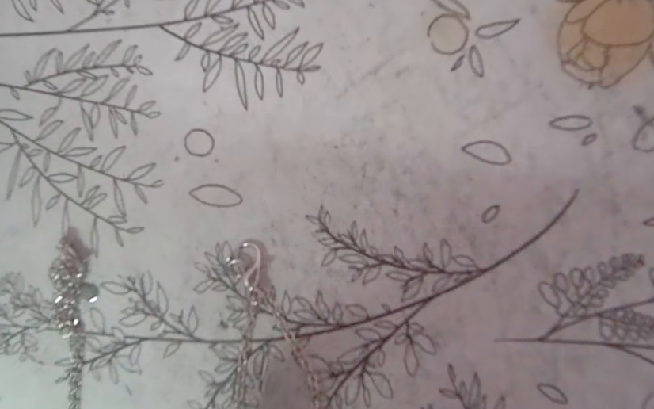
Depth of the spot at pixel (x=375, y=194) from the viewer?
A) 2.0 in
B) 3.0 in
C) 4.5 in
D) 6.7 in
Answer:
C
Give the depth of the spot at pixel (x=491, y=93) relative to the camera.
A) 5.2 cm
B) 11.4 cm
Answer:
B
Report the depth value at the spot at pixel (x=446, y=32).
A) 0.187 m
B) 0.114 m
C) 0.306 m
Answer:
B
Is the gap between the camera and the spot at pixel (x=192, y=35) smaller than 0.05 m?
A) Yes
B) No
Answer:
B
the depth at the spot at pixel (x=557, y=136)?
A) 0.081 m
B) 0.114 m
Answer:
B
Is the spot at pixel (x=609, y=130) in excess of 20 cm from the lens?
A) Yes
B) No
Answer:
B
